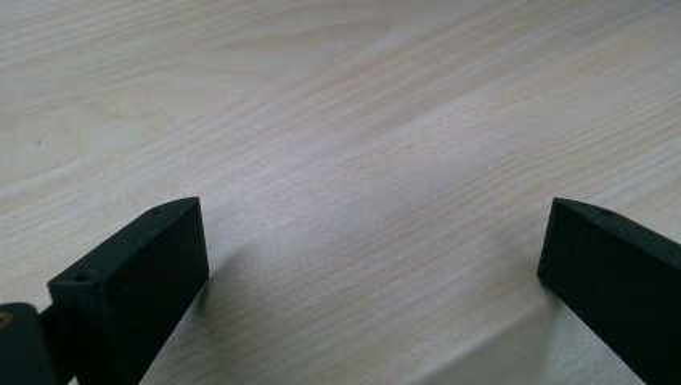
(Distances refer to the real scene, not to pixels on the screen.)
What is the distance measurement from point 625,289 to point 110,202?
0.178 m

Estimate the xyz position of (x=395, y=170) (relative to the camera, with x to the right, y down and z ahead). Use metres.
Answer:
(0.025, -0.009, 0.152)

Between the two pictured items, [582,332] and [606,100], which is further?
[606,100]

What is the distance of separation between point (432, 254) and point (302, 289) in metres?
0.051

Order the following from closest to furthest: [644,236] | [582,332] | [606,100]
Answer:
[644,236], [582,332], [606,100]

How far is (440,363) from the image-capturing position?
0.117 meters

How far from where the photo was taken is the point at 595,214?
0.086m

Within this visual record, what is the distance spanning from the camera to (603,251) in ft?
0.264

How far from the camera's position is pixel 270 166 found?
15.5cm

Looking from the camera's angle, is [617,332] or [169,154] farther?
[169,154]

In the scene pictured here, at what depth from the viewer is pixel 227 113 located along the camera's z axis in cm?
16.9

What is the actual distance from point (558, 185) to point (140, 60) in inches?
8.56

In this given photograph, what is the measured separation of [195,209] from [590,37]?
213 millimetres

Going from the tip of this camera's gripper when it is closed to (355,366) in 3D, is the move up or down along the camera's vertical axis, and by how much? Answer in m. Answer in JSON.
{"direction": "down", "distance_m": 0.052}

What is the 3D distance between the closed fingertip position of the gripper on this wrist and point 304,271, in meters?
0.039

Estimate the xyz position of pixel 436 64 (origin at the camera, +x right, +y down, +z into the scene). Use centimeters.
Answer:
(5.0, -6.6, 17.9)

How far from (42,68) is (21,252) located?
0.357ft

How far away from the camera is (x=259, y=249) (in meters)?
0.137

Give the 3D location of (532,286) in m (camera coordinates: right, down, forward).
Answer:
(0.071, 0.035, 0.127)

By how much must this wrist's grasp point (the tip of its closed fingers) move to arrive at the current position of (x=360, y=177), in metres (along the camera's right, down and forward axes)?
(-0.001, -0.013, 0.038)

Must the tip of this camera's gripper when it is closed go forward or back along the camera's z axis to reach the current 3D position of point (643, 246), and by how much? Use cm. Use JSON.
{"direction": "back", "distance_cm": 4.0}

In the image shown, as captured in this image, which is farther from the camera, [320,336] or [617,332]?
[320,336]

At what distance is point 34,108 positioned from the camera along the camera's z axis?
0.577 ft

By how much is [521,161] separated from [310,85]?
0.105 m

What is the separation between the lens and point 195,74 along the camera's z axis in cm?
18.2

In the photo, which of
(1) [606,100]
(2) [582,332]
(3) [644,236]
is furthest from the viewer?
(1) [606,100]

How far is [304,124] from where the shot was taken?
0.544 feet
